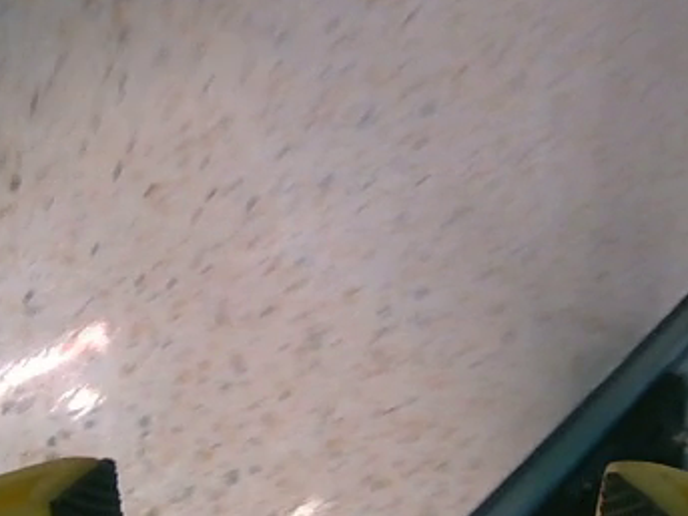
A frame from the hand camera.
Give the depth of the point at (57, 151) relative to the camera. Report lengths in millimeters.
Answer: About 152 millimeters from the camera.
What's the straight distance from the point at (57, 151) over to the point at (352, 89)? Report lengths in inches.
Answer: They're about 3.3 inches apart.
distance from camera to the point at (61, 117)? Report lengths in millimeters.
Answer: Around 151 millimeters.
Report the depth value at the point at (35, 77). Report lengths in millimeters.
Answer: Around 146 millimeters.
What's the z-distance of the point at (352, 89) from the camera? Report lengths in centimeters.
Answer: 20.8 centimeters.
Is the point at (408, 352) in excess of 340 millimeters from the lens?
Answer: nope
